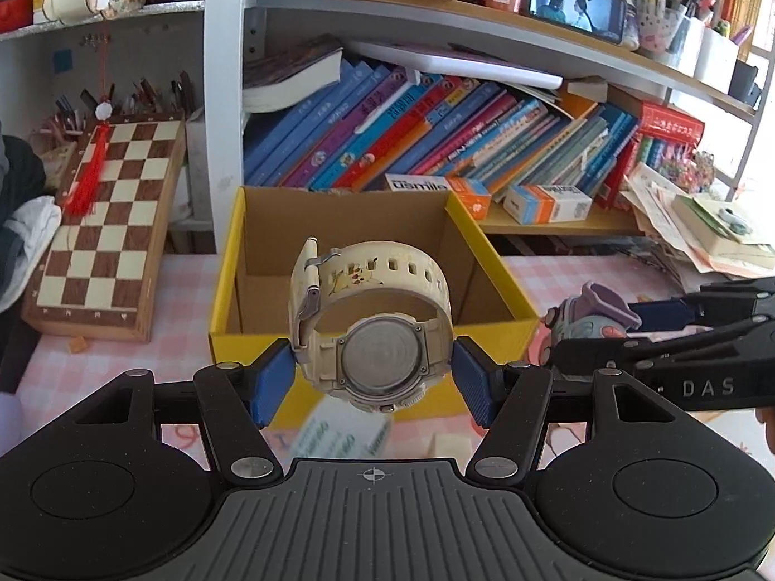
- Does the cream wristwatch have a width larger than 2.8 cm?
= yep
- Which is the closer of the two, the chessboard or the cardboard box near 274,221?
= chessboard
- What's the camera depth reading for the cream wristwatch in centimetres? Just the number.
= 13.2
